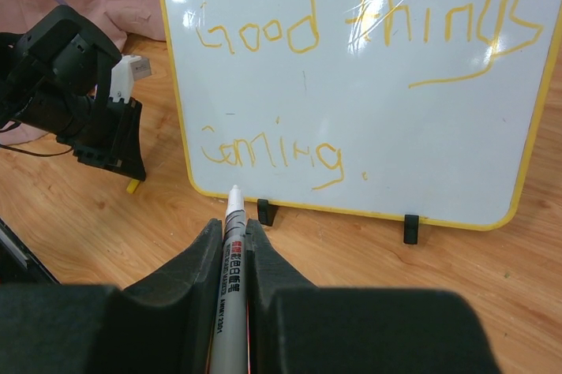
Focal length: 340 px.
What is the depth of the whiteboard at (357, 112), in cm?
32.1
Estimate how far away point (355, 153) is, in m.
0.336
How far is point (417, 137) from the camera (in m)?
0.306
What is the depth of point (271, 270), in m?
0.090
